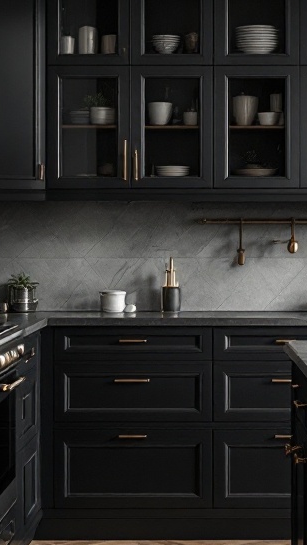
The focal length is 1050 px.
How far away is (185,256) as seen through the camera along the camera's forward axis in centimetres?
533

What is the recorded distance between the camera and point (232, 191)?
4.91 metres

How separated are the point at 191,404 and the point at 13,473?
0.96m

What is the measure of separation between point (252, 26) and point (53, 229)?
4.65 ft

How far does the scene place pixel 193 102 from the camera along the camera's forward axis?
4.93 meters

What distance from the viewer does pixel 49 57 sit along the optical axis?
4.91m

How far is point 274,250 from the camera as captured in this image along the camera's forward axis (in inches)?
209

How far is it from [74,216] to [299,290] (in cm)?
120

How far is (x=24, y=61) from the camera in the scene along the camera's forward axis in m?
4.86

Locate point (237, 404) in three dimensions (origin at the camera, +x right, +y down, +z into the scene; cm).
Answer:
(38, 60, 476)

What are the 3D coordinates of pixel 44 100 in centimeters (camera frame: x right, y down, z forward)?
(-51, -80, 491)

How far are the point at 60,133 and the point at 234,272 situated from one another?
113 centimetres

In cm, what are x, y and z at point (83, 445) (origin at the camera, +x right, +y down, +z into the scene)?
(-32, 78, 480)

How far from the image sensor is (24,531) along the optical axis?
4.41 m

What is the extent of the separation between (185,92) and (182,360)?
126 centimetres

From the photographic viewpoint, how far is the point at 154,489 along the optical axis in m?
4.77

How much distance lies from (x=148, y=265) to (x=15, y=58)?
122 centimetres

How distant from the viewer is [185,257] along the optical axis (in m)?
5.33
